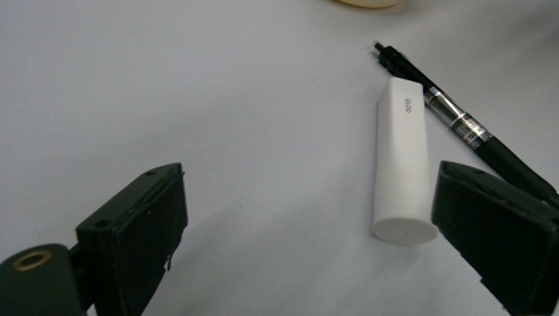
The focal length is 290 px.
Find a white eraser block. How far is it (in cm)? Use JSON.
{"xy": [402, 227], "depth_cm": 11.4}
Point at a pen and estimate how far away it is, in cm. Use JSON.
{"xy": [485, 145], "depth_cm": 15.6}
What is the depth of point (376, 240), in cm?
12.6
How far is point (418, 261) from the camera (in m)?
0.123
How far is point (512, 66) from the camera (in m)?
0.218
